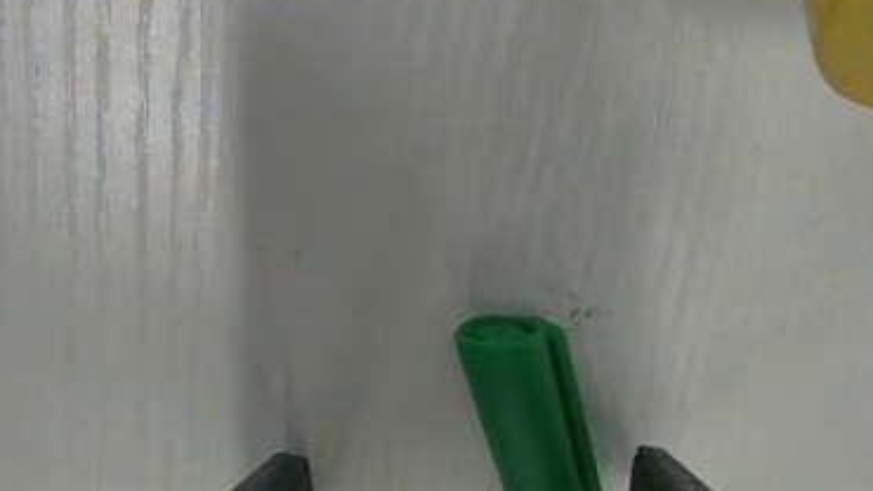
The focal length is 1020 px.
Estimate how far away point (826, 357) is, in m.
0.148
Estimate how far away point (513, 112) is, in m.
0.130
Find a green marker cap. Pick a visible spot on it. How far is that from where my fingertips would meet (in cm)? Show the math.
Where the fingertips would meet: at (467, 475), depth: about 14.9 cm
Green marker cap: at (517, 362), depth: about 13.4 cm
Forward = object depth - fingertip depth = 13.4 - 14.9 = -1.5 cm
Right of the fingertips: about 0.7 cm
Down from the fingertips: about -1.7 cm
Total distance = sqrt(forward^2 + right^2 + down^2) = sqrt((-1.5)^2 + 0.7^2 + (-1.7)^2) = 2.4 cm
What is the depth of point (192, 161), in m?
0.130
